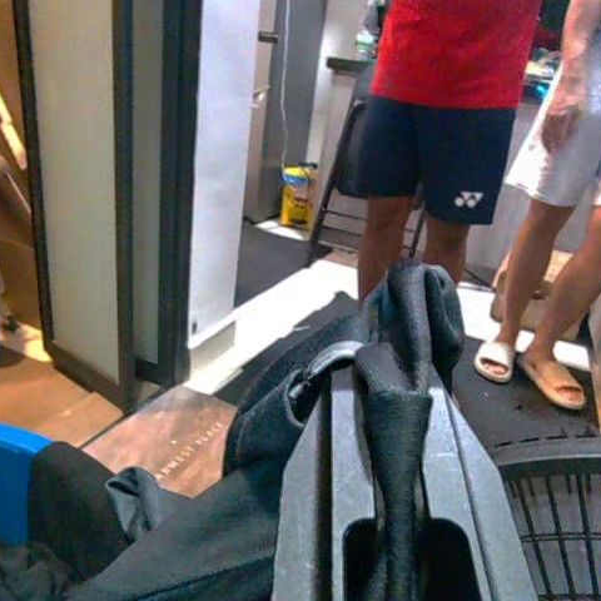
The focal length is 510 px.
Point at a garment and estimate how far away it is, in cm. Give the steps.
Pixel: (456, 187)
Opposite edges: (429, 212), (439, 109)
Span in the image = √((439 − 429)² + (212 − 109)²) = 103 px
Physical span ≈ 21.9 cm
Depth = focal length × physical span / span in the image = 510 × 21.9 / 103 = 108.4 cm
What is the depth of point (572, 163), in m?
1.24
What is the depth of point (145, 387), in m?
1.13
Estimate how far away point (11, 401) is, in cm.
106.2
